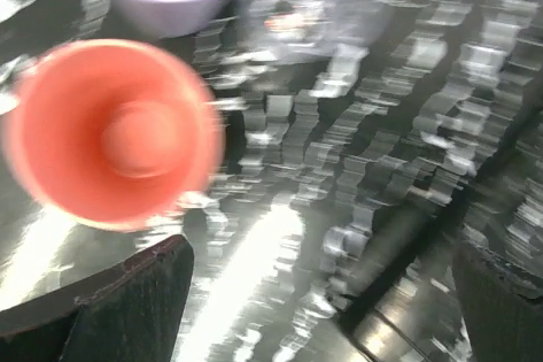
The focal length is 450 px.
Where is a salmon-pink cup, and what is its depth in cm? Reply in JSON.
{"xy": [113, 132], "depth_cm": 30.2}
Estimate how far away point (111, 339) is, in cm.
9.2
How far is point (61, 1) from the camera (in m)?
0.30
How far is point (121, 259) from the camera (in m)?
0.33
